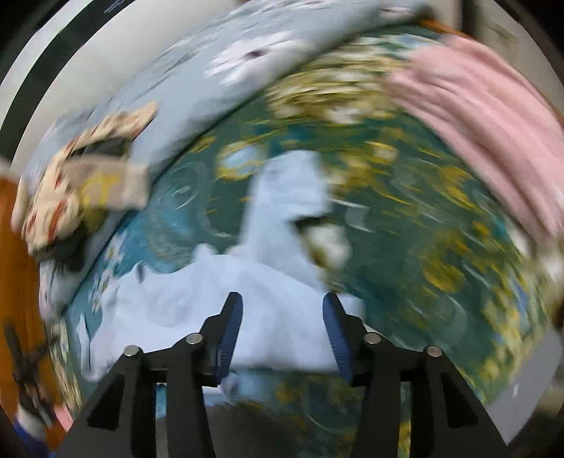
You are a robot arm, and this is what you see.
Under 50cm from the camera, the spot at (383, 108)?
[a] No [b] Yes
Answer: [b] Yes
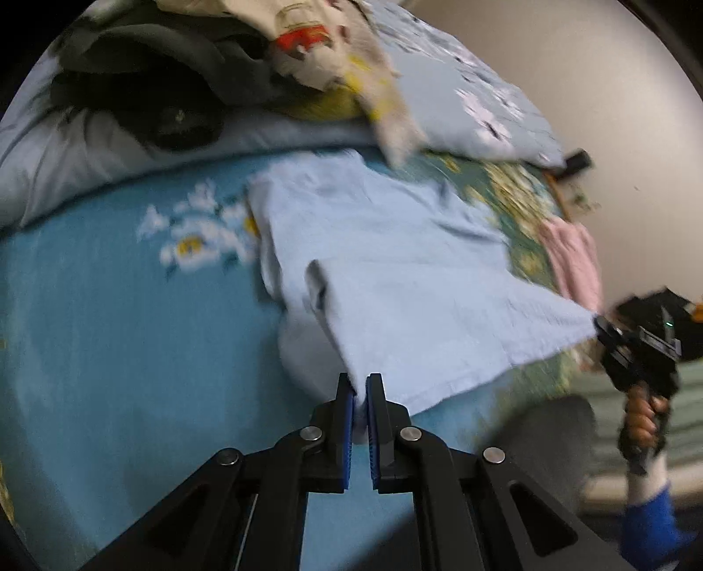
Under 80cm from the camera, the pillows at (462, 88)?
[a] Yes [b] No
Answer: [a] Yes
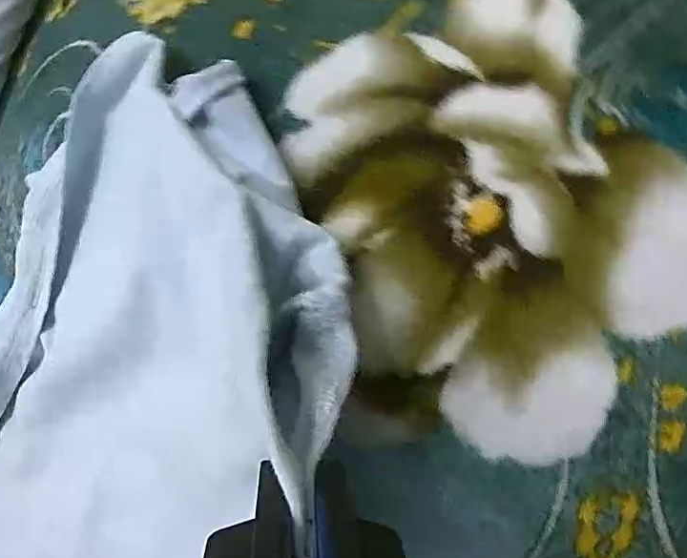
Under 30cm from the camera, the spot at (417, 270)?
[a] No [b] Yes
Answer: [b] Yes
